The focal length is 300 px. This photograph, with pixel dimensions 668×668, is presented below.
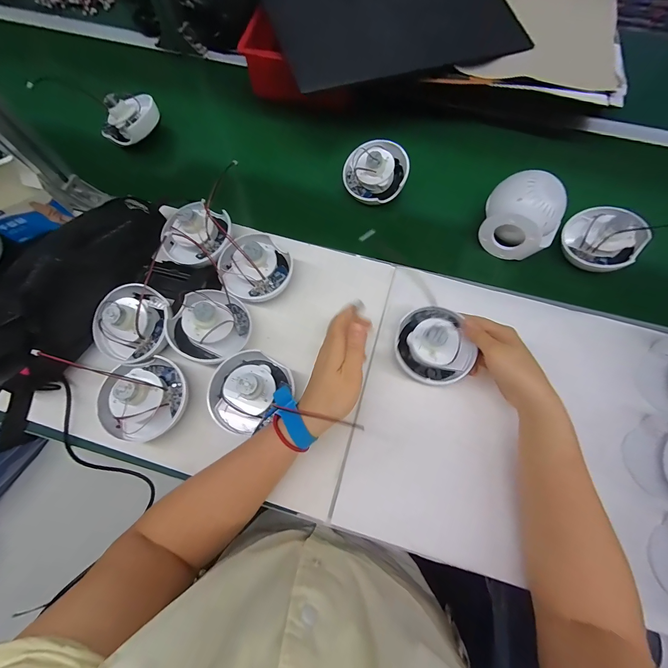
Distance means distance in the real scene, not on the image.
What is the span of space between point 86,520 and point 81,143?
2.412 feet

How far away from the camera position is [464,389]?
43.0 cm

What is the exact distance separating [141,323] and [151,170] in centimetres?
38.6

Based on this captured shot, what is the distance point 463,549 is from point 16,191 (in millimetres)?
781

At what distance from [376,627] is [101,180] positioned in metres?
0.719

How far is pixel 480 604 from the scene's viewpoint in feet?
1.848

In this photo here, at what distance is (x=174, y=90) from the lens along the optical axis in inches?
27.87

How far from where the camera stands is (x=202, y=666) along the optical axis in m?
0.191

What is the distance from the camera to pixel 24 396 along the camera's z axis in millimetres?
405

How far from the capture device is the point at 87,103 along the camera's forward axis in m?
0.508

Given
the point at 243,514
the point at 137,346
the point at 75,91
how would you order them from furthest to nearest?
the point at 75,91, the point at 137,346, the point at 243,514

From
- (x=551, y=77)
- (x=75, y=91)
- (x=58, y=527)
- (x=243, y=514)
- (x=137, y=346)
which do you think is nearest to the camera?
(x=243, y=514)

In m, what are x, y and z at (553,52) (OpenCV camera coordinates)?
(0.418, -0.535, 0.578)

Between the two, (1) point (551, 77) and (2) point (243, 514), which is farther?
(1) point (551, 77)

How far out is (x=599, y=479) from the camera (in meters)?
0.436

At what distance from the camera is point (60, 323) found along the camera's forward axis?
410 millimetres

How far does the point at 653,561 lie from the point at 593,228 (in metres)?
0.455

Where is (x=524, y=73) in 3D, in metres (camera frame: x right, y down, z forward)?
(0.359, -0.491, 0.573)

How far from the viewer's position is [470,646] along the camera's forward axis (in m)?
0.540

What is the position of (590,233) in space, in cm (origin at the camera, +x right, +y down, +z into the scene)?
(39.6, -15.5, 47.0)

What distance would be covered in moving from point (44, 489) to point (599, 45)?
1407mm

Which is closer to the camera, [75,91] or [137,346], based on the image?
[137,346]

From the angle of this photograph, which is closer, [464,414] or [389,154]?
[464,414]
